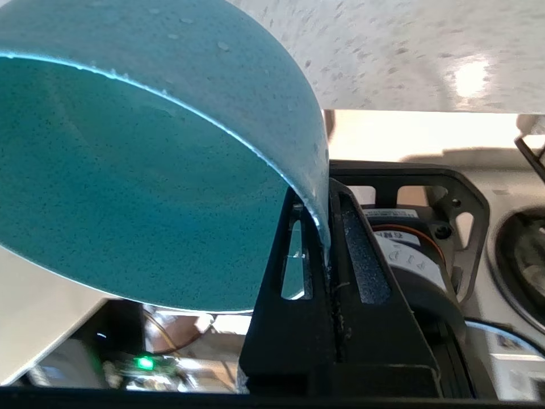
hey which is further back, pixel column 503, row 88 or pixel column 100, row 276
It's pixel column 503, row 88.
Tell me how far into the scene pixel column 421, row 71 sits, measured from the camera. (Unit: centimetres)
Approximately 21.9 cm.
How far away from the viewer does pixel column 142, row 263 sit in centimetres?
Estimated at 17.2 cm.
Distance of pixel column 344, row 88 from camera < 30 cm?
yep
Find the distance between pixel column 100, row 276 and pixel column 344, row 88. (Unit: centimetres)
Around 17.7 cm, point to point.
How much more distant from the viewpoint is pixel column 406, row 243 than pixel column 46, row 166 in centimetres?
Close to 7.4 cm.
